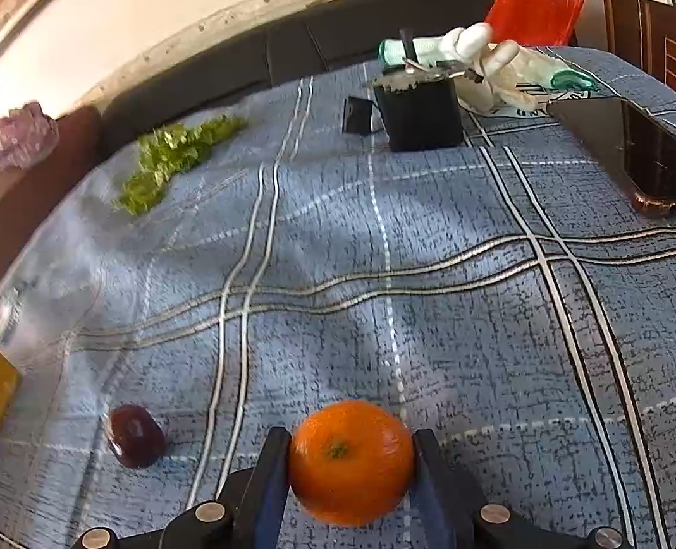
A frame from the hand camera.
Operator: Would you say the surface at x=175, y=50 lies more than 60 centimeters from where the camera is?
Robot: yes
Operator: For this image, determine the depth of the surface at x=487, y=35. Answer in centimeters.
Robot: approximately 22.0 centimeters
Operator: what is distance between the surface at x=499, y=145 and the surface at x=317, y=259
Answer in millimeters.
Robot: approximately 150 millimeters
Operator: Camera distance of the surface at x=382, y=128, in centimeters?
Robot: approximately 30.9 centimeters
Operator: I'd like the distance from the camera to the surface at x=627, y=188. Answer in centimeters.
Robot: approximately 16.3 centimeters
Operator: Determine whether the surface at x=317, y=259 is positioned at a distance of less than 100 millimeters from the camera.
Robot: no
